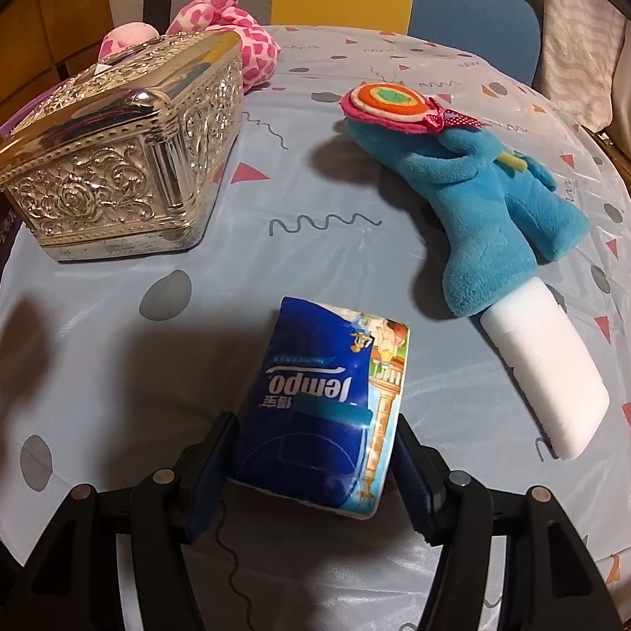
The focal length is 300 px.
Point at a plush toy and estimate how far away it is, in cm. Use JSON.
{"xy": [488, 195], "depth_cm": 13.0}
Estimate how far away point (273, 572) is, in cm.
9.0
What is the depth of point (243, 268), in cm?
14.8
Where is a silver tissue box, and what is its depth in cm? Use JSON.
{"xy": [113, 167], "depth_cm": 9.0}
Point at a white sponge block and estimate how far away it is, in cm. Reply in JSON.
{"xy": [534, 336], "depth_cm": 11.7}
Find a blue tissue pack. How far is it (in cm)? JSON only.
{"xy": [318, 423], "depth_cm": 9.2}
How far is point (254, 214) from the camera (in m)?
0.165
